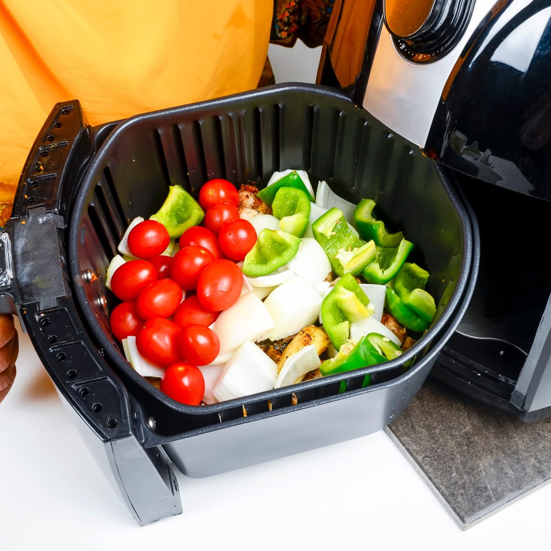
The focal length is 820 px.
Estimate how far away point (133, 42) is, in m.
0.565
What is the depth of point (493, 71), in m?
0.392
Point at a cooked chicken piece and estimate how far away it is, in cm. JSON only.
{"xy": [304, 341], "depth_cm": 48.8}
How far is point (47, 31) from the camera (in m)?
0.530
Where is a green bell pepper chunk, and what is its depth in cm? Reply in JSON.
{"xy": [343, 309], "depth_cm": 49.8}
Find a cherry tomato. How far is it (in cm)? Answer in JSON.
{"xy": [220, 284], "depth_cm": 49.2}
